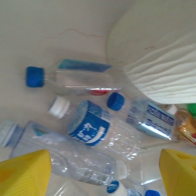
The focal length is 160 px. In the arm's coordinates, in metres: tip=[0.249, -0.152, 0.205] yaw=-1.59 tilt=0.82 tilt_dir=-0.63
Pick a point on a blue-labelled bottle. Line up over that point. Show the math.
Blue-labelled bottle: pixel (90, 124)
Going straight down, the gripper lands at: (48, 141)
Error right in the image ≈ 0.054 m
Error up in the image ≈ 0.022 m
Image right, in the arm's axes = (cos(yaw), sin(yaw)) = (cos(-1.59), sin(-1.59)) = (-0.019, -1.000)
Image up, in the arm's axes = (-sin(yaw), cos(yaw)) = (1.000, -0.019)
Move = error right × image right + error up × image up = 0.054 × (-0.019, -1.000) + 0.022 × (1.000, -0.019) = (0.021, -0.054) m
New position = tip + move = (0.249, -0.152) + (0.021, -0.054) = (0.270, -0.206) m
Length of the move = √(0.021² + (-0.054)²) = 0.058 m
Lined up already (within 0.02 m)? 0.058 ≥ 0.02, so no
